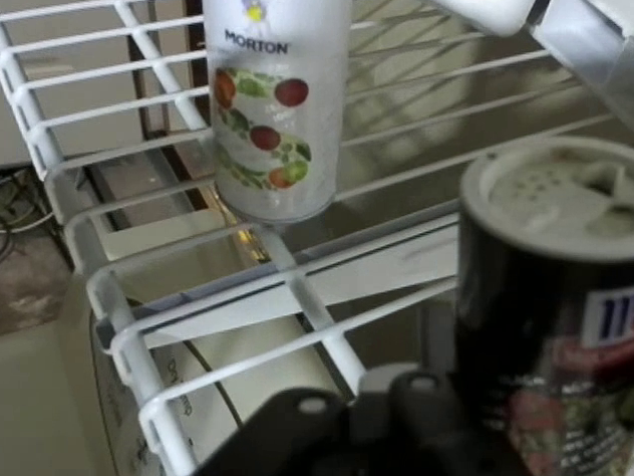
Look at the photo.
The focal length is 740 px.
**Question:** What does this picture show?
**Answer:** A white Morton container and a dark McCormick seasoning container are by a white wire shelf, with black gripper parts at the bottom edge.

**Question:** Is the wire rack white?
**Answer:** Yes, it is white.

**Question:** Taking depth into account, what's the distance between the white Morton canister located at (279, 62) and the black bottle located at (531, 312), in inches? Answer in a sentence.
**Answer:** The black bottle located at (531, 312) lies at a distance from the white Morton canister located at (279, 62) of about 4.5 inches.

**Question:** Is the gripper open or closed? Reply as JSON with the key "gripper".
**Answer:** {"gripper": "closed"}

